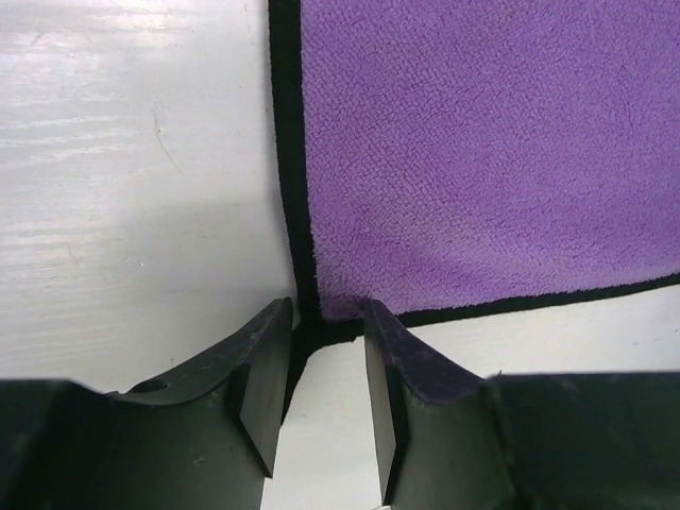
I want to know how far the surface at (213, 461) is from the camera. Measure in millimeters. 73 mm
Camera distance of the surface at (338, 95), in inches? 5.0 in
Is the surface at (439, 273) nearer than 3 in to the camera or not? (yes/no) no
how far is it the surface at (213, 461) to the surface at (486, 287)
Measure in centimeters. 13.4 cm
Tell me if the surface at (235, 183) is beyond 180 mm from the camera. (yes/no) no
